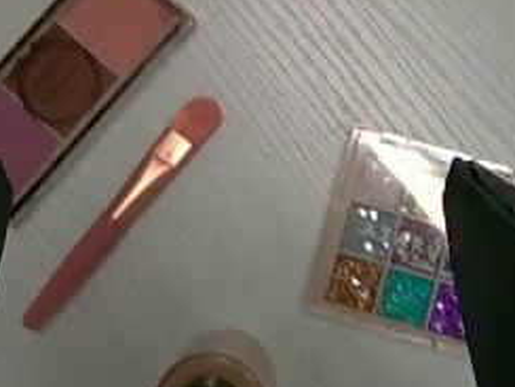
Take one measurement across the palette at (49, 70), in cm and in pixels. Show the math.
Actual size ~ 4.5 cm
Edge pixels: (18, 40), (99, 118)
Apparent size = sqrt((99 - 18)**2 + (118 - 40)**2) = 112 px
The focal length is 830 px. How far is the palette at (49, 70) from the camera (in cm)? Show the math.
Distance = focal length * actual size / apparent size = 830 * 4.5 / 112 = 33.3 cm
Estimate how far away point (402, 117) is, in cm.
31.5
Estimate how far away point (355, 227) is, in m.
0.310
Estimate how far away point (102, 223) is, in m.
0.309
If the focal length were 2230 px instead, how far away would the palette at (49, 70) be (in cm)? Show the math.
Distance = focal length * actual size / apparent size = 2230 * 4.5 / 112 = 89.6 cm
